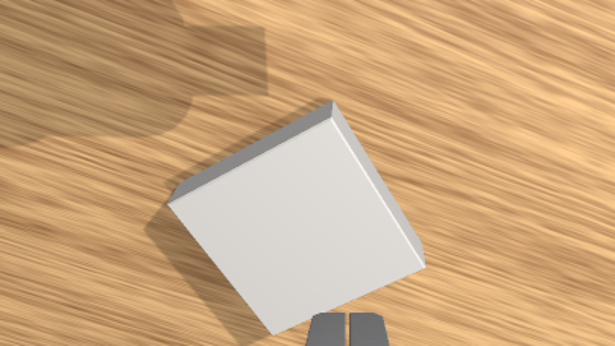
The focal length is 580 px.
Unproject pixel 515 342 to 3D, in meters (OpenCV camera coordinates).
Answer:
(0.103, 0.084, 0.287)

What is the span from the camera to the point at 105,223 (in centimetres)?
27.3

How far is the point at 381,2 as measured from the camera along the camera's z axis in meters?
0.217

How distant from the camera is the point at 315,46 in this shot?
0.745 ft

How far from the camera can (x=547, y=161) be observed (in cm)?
24.1

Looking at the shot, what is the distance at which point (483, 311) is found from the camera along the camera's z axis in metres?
0.280

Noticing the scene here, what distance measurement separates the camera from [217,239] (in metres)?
0.248

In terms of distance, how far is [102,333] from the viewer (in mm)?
303

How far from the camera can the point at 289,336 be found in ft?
0.969

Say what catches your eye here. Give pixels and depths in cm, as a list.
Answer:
- box (299,220): 24.0 cm

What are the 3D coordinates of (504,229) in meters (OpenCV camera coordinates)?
(0.088, 0.025, 0.258)
